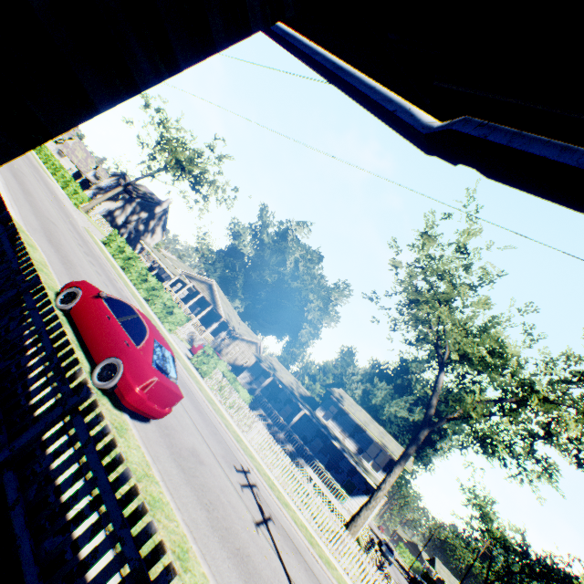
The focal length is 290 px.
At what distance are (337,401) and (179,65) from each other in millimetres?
36452

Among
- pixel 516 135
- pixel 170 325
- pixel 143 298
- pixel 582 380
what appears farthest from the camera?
pixel 143 298

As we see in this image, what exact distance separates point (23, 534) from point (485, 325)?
2117 centimetres

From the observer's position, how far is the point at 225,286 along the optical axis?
75.5 meters

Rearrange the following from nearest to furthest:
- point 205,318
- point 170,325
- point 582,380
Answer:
1. point 582,380
2. point 170,325
3. point 205,318

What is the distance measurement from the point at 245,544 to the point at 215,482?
187 centimetres

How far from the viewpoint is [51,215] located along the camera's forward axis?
17812 millimetres

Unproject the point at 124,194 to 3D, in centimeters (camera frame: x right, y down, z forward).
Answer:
(-2960, -1718, 5162)

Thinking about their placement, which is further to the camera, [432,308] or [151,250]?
[151,250]

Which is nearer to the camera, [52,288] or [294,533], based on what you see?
[52,288]

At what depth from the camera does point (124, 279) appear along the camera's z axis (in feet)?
77.3

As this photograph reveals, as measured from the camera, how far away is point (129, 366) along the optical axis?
6723mm

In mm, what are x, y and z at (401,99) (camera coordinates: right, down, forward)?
(687, -1199, 1823)

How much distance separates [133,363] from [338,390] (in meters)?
34.5

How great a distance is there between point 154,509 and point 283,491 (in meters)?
12.2

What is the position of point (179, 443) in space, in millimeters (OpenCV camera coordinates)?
(-3280, 4423, 8500)

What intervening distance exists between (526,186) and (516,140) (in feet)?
0.70

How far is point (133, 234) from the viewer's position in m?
54.6

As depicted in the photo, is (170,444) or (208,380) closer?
(170,444)

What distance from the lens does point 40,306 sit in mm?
4504

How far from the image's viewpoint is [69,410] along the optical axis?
3.45 m

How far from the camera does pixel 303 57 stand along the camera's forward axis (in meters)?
2.54

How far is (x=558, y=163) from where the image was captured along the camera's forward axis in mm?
1230
